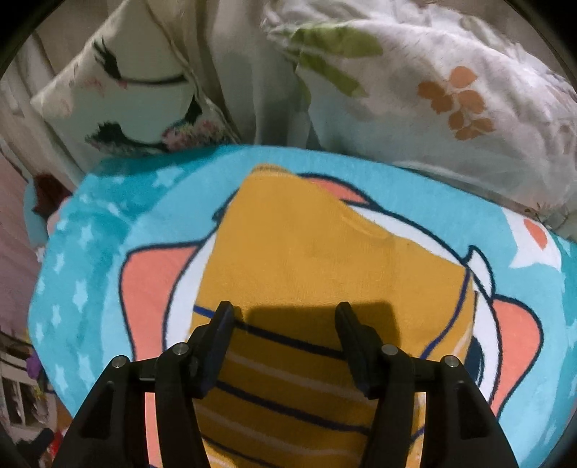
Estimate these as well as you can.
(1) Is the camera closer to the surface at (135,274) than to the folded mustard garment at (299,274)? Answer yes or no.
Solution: No
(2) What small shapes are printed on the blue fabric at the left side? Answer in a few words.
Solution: Light-coloured stars
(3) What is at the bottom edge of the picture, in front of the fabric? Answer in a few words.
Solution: Two black gripper fingers
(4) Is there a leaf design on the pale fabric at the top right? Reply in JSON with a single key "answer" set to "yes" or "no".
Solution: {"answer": "yes"}
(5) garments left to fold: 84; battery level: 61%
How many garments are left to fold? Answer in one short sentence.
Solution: There are 84 garments left to fold.
